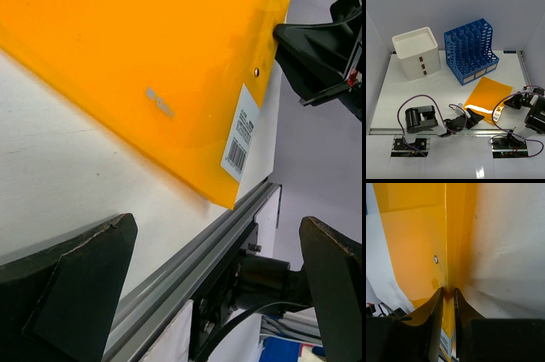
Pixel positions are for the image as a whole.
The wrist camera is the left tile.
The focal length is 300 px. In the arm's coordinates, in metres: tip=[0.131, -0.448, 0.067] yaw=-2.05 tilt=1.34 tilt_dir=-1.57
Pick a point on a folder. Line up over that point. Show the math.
Folder: pixel (141, 84)
Going straight down, the gripper lands at: (136, 210)
Gap right in the picture: about 0.013 m
Gap up in the picture: about 0.062 m
Picture right, in the arm's axes = (cos(yaw), sin(yaw)) = (cos(-2.05), sin(-2.05)) = (-0.461, -0.887)
Picture up, in the arm's axes = (-sin(yaw), cos(yaw)) = (0.887, -0.461)
Move = gap right * picture right + gap up * picture up = 0.013 * (-0.461, -0.887) + 0.062 * (0.887, -0.461) = (0.049, -0.040) m
Target = tip + move = (0.131, -0.448) + (0.049, -0.040) = (0.180, -0.488) m
Length of the move = sqrt(0.049^2 + (-0.040)^2) = 0.063 m
Already lined up (within 0.02 m)? 0.063 >= 0.02, so no
